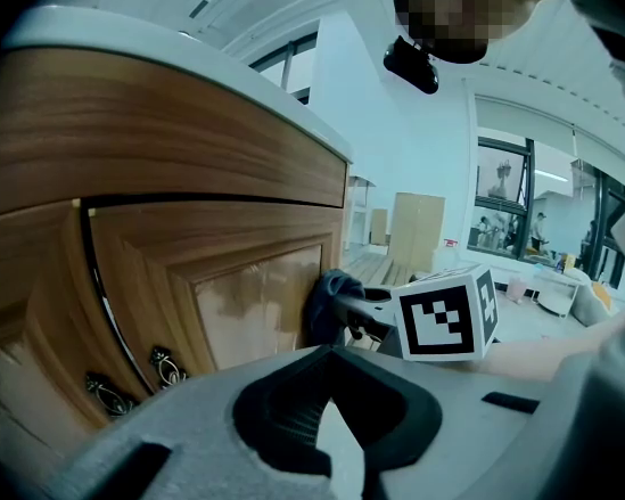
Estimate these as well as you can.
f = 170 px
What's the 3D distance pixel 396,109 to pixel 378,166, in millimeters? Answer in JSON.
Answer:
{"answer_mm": 851}
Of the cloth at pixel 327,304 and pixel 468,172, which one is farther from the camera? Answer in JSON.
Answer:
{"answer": "pixel 468,172"}
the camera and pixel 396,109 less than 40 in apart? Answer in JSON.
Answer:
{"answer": false}
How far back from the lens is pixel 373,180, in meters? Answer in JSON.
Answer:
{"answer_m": 2.105}
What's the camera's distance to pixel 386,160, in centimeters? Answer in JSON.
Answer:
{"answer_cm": 197.7}
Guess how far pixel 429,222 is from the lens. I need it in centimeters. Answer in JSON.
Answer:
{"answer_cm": 181.6}
